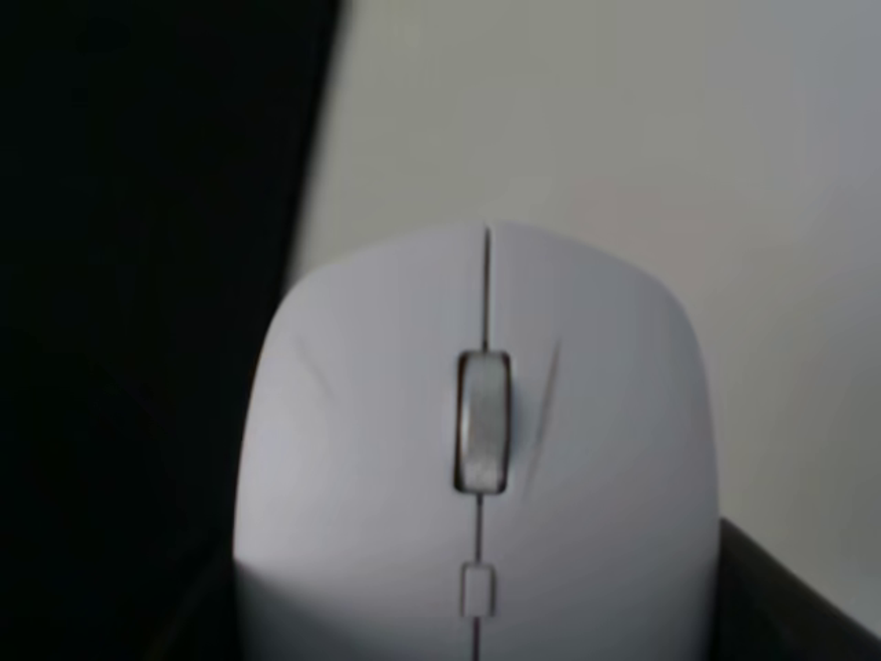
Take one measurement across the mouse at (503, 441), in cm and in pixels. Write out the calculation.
Real size ≈ 6.2 cm
Opposite edges: (244, 441), (712, 441)
Size in the image = 712 - 244 = 468 px
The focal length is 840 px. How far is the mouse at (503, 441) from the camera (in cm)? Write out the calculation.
Depth = focal length × real size / size in the image = 840 × 6.2 / 468 = 11.1 cm
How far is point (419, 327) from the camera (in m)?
0.11
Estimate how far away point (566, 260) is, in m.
0.11
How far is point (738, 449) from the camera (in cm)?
23.1
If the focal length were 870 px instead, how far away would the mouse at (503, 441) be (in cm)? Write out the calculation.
Depth = focal length × real size / size in the image = 870 × 6.2 / 468 = 11.5 cm
